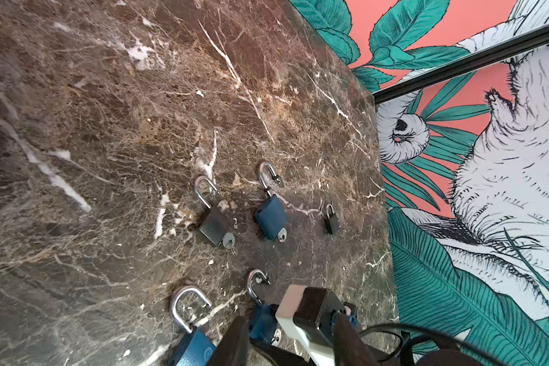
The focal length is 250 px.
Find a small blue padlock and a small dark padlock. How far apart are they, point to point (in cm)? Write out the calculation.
Small blue padlock: pixel (188, 361), depth ≈ 21.5 cm
Small dark padlock: pixel (332, 220), depth ≈ 46.3 cm
Difference across the image ≈ 18.9 cm
Depth difference = 46.3 - 21.5 = 24.8 cm
Straight-line distance = sqrt(difference across the image^2 + depth difference^2) = sqrt(18.9^2 + 24.8^2) = 31.2 cm
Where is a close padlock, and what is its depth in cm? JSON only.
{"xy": [271, 216], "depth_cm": 32.3}
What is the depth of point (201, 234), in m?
0.253
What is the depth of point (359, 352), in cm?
7.2
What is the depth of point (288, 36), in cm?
44.7
